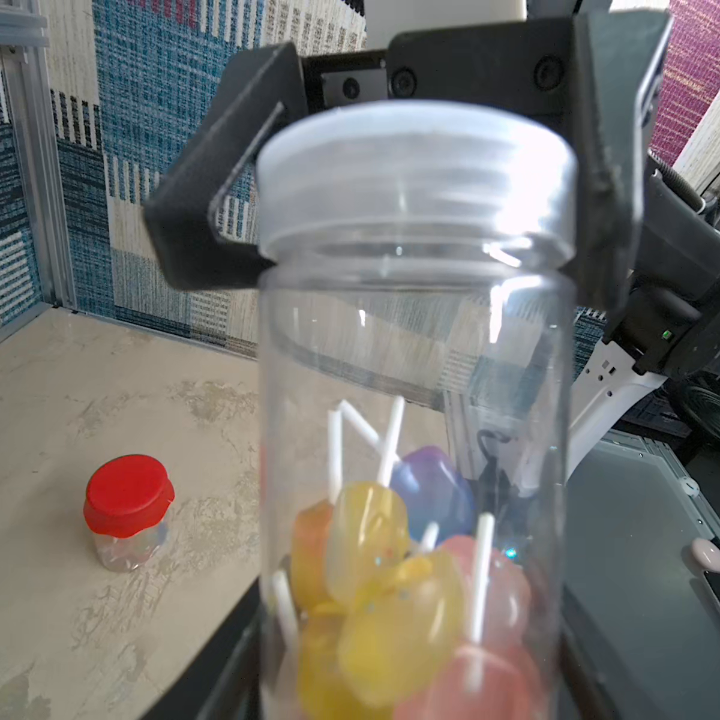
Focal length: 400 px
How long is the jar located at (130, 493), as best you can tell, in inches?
roughly 4 inches
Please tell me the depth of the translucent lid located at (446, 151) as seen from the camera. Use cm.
roughly 5 centimeters
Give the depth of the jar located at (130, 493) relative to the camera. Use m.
roughly 0.38 meters
